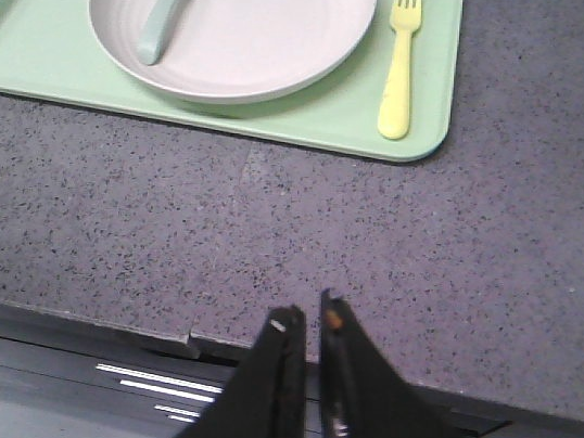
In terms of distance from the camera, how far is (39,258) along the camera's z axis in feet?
1.12

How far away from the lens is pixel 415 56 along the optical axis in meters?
0.42

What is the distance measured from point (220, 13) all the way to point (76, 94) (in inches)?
5.28

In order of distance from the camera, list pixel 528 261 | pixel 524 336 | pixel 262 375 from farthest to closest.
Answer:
1. pixel 528 261
2. pixel 524 336
3. pixel 262 375

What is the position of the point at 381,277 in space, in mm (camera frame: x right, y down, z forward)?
(55, 36, 331)

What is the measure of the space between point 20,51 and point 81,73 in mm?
59

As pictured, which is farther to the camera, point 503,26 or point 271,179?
point 503,26

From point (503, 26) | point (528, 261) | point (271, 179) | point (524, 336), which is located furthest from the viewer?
point (503, 26)

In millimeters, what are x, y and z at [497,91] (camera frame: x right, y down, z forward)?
(155, -96, 400)

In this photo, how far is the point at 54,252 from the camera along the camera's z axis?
1.130ft

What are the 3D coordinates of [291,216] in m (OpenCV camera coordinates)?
(0.000, -0.002, 0.353)

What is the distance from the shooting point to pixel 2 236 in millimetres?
350

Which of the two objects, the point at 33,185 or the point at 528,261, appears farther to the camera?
the point at 33,185

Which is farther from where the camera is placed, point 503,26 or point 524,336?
point 503,26

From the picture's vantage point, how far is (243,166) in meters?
0.37

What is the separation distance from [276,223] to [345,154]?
0.241ft

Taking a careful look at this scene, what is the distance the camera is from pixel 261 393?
82 mm

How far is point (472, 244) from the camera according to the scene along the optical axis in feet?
1.12

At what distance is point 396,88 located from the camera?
38.8 cm

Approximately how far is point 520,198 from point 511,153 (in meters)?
0.04

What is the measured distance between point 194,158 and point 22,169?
119 mm

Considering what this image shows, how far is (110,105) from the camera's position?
385 mm

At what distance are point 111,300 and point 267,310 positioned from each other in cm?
9.5
